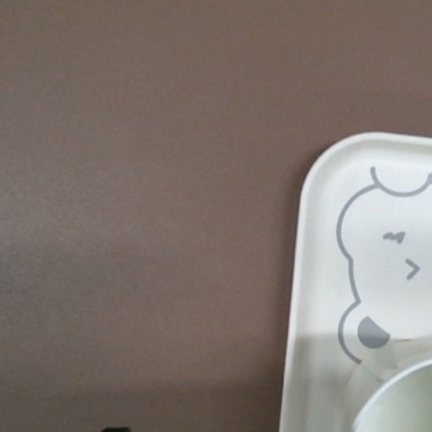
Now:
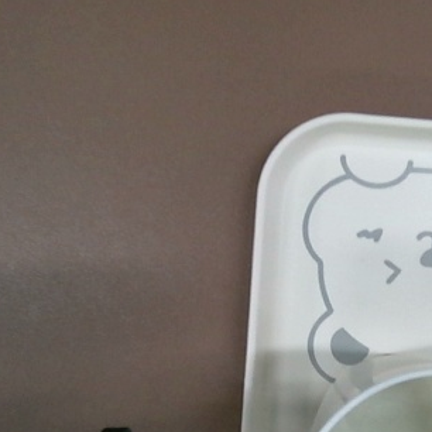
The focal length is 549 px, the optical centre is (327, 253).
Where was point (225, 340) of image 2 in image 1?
[267, 325]
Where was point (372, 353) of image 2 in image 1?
[392, 339]
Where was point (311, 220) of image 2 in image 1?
[343, 223]
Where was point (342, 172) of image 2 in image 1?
[371, 182]
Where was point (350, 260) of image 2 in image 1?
[377, 258]
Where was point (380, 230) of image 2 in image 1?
[403, 233]
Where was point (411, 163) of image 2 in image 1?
[431, 175]
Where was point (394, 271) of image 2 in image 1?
[414, 269]
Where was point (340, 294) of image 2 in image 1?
[367, 287]
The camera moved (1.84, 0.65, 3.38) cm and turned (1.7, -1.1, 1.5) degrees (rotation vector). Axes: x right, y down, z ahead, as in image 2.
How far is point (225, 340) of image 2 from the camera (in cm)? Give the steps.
Match in image 1: (267, 325)
Lens distortion: small
With the camera's turn undone = (267, 325) rotated by (-1.7, 1.1, -1.5) degrees = (280, 343)
Disparity in x = 280 - 225 = 55 px
Pixels from centre = 280 - 327 = -47 px
Depth = (focal length * move right - pixels from centre * move ahead) / disparity = (549 * 1.84 - (-47) * 3.38) / 55 = (1010.16 - (-158.86)) / 55 = 1169.02 / 55 = 21.3 cm
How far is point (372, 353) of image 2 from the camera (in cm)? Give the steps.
Match in image 1: (392, 339)
Lens distortion: small
With the camera's turn undone = (392, 339) rotated by (-1.7, 1.1, -1.5) degrees = (406, 354)
Disparity in x = 406 - 372 = 34 px
Pixels from centre = 406 - 327 = 79 px
Depth = (focal length * move right - pixels from centre * move ahead) / disparity = (549 * 1.84 - 79 * 3.38) / 34 = (1010.16 - 267.02) / 34 = 743.14 / 34 = 21.9 cm
